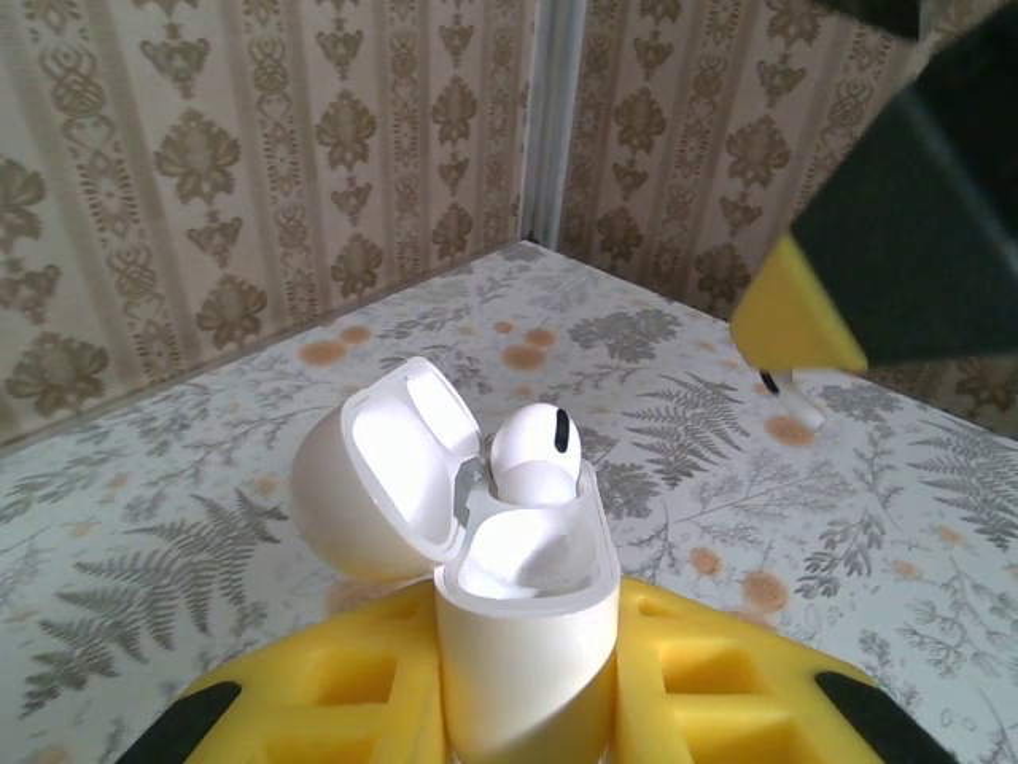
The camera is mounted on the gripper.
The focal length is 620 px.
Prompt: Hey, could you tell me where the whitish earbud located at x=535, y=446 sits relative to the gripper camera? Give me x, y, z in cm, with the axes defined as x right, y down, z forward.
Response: (0.3, 1.0, 9.3)

